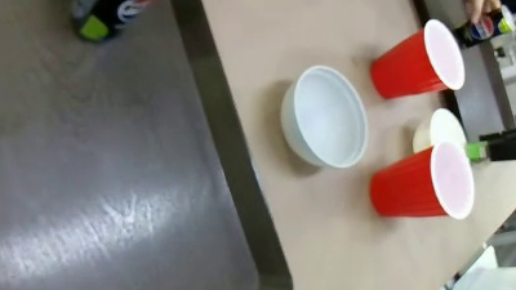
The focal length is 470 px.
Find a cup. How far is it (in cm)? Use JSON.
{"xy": [425, 62], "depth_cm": 56.6}
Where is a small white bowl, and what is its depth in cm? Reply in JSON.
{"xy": [324, 114], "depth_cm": 55.7}
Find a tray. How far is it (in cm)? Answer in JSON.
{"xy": [101, 223], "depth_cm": 36.3}
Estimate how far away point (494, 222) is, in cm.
89.0
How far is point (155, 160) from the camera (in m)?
0.410
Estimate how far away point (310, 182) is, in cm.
54.0
